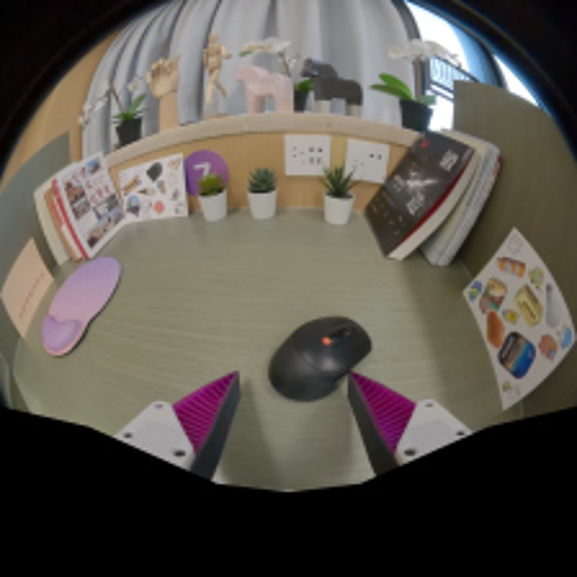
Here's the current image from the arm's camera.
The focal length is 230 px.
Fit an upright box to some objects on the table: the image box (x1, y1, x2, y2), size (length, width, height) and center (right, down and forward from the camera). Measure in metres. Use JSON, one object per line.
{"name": "black computer mouse", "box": [268, 317, 371, 402], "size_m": [0.095, 0.059, 0.039], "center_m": [0.029, 0.065, 0.200]}

